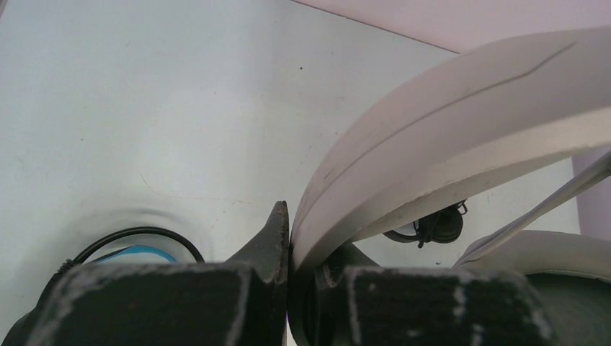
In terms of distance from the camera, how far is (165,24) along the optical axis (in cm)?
50.6

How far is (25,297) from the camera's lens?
38.1cm

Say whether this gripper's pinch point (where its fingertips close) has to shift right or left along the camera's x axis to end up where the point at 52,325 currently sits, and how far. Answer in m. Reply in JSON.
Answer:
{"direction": "left", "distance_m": 0.023}

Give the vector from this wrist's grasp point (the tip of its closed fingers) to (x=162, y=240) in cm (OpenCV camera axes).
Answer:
(-20.3, 7.6, 28.6)

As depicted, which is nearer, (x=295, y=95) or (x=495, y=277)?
(x=495, y=277)

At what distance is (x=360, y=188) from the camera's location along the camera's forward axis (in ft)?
0.244

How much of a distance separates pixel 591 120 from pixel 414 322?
51 millimetres

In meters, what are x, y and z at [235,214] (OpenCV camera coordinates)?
(-0.110, 0.062, 0.474)

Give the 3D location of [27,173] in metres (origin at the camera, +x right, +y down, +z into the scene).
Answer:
(-0.374, -0.001, 0.409)

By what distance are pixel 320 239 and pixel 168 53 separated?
52.0 centimetres

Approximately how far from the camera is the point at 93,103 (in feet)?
1.476

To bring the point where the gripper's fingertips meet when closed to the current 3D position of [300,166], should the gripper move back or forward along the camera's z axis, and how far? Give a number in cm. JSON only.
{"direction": "forward", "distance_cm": 37.0}

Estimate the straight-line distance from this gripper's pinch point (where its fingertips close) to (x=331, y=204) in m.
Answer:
0.070

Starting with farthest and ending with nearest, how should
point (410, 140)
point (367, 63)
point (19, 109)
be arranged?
point (367, 63) > point (19, 109) > point (410, 140)

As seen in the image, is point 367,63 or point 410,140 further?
point 367,63

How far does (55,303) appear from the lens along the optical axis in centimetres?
3.2

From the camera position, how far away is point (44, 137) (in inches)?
16.66

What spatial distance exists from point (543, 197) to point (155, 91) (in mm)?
788

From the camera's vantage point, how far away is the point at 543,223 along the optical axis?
2.121 feet

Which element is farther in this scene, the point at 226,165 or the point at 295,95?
the point at 295,95

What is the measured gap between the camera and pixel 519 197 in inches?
25.25

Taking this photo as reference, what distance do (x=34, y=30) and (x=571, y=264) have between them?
0.655 meters

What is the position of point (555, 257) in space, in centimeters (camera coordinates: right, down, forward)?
(12.1, 4.1, 15.0)

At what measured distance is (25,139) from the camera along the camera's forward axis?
41.6 cm

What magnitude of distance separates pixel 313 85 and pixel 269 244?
501mm

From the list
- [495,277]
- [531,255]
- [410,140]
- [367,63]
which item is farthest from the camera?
[367,63]

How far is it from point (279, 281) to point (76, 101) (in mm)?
517
